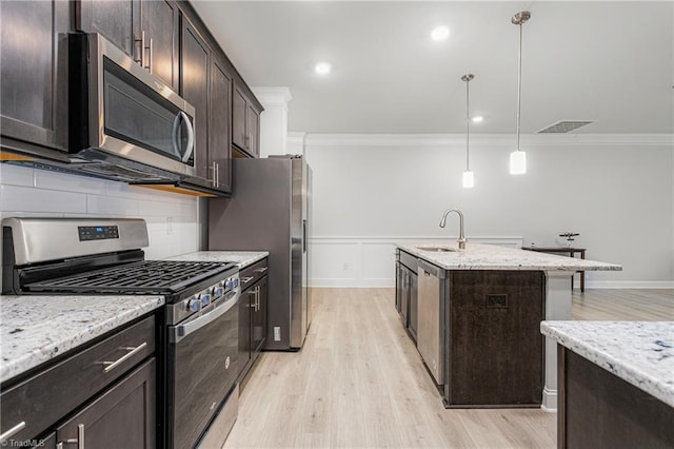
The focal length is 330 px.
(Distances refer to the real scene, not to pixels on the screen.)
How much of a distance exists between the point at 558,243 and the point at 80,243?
6.73m

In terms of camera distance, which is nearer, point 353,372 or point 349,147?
point 353,372

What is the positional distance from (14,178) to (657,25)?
4.13 meters

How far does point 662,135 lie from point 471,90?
475 cm

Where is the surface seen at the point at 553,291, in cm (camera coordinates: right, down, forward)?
(135, 42, 205)

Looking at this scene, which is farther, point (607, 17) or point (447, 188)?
point (447, 188)

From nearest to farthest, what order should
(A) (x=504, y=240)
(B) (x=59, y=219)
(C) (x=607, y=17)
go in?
1. (B) (x=59, y=219)
2. (C) (x=607, y=17)
3. (A) (x=504, y=240)

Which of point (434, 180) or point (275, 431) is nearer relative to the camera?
point (275, 431)

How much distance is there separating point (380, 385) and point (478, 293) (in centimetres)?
99

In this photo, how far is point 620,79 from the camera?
347 cm

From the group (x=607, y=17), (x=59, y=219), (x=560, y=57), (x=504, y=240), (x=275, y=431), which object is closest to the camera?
(x=59, y=219)

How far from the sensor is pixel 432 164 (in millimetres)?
5828

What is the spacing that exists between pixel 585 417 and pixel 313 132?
17.5 feet

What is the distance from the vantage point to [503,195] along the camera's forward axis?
5871mm

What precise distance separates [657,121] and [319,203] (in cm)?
538

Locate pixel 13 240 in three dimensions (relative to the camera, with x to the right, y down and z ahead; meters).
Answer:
(-1.21, 0.06, 1.23)

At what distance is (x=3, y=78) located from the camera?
0.92 meters

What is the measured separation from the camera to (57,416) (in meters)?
0.74

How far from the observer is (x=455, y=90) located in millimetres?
3701

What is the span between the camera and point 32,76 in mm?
1010

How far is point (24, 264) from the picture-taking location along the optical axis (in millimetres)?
1238

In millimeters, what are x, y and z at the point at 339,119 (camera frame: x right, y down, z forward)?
(39, -1550, 4852)

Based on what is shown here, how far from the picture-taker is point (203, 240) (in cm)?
301
